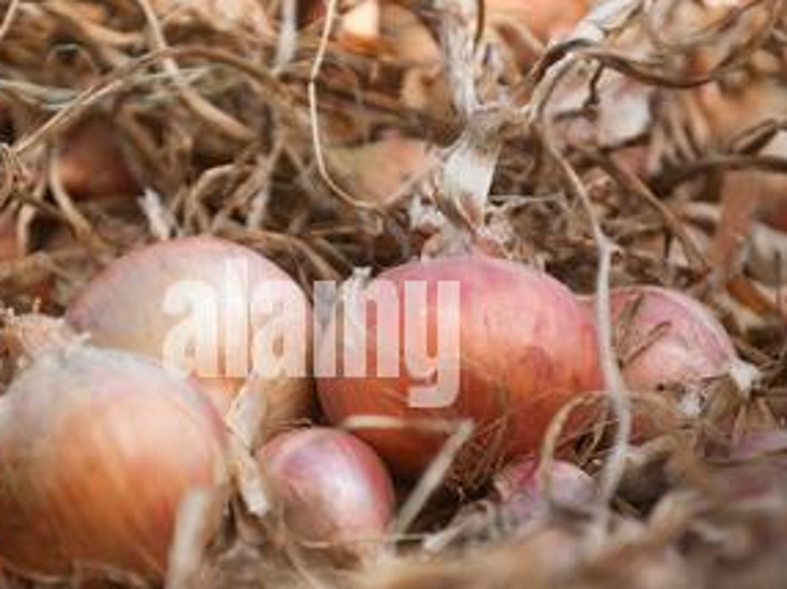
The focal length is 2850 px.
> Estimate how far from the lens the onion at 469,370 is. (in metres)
~0.747 metres
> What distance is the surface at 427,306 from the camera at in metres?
~0.753 metres
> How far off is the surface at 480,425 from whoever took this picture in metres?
~0.761 metres
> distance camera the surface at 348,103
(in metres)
~0.952 metres
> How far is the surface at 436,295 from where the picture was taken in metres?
~0.754 metres
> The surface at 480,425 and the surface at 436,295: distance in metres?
~0.037 metres
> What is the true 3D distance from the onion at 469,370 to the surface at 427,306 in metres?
~0.021 metres
